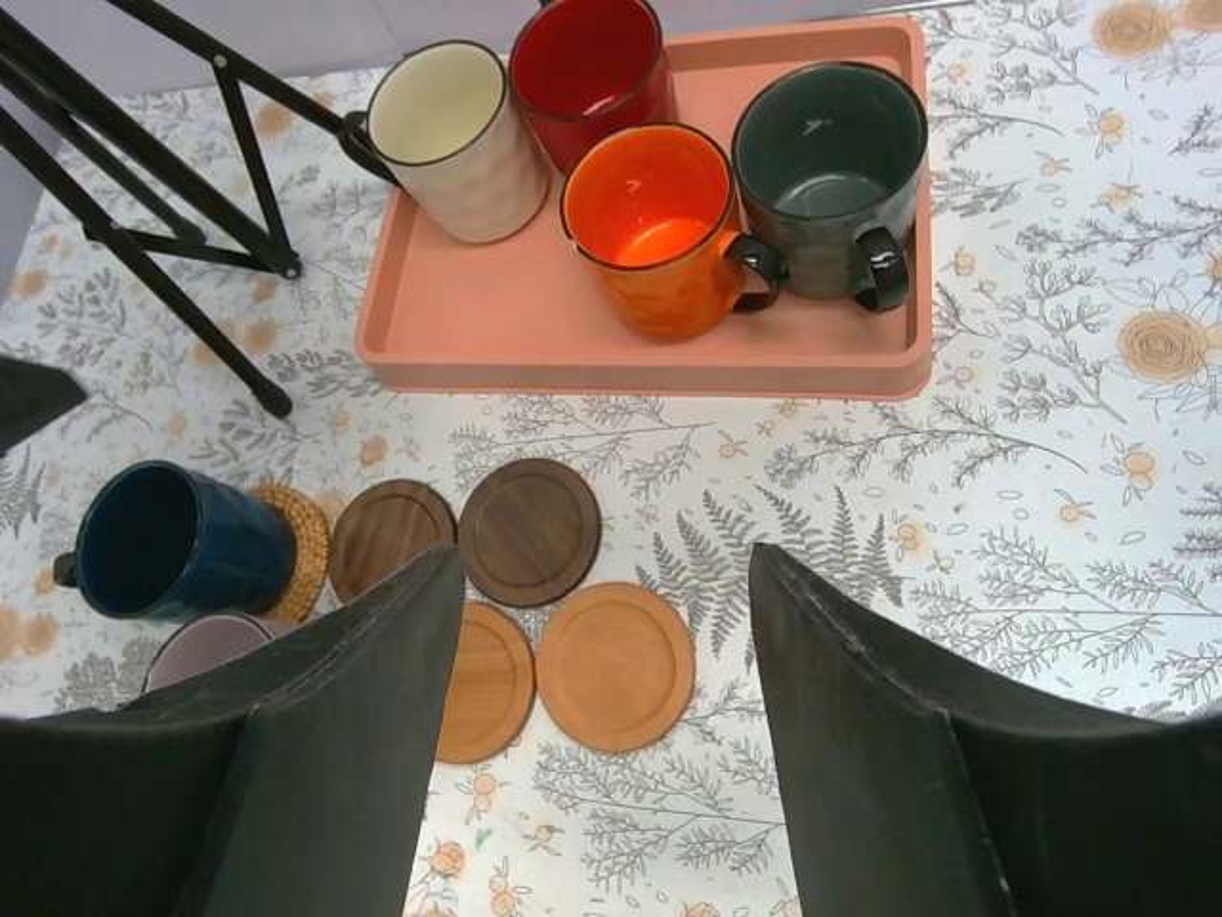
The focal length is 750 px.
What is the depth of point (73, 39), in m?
0.622
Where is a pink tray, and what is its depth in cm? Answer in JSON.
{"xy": [506, 316], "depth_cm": 48.0}
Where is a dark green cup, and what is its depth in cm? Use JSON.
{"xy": [829, 144], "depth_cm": 39.5}
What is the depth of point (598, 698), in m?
0.407
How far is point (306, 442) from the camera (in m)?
0.514
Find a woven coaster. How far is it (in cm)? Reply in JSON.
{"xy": [302, 514], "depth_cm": 49.1}
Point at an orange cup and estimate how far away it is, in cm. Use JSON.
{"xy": [652, 220], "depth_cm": 44.2}
